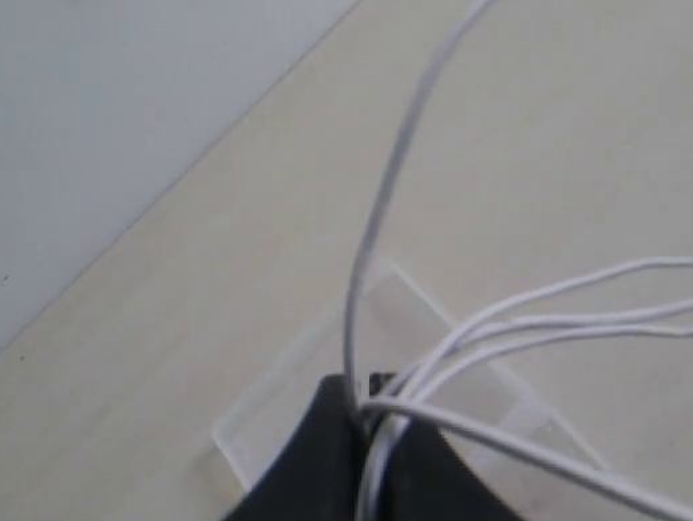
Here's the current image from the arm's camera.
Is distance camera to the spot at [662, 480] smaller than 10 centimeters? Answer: no
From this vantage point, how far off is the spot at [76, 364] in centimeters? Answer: 36.9
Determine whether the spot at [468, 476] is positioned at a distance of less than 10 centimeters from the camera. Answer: yes
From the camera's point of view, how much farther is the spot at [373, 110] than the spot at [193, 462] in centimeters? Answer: 5.1
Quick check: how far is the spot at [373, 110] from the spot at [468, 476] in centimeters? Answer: 29.0
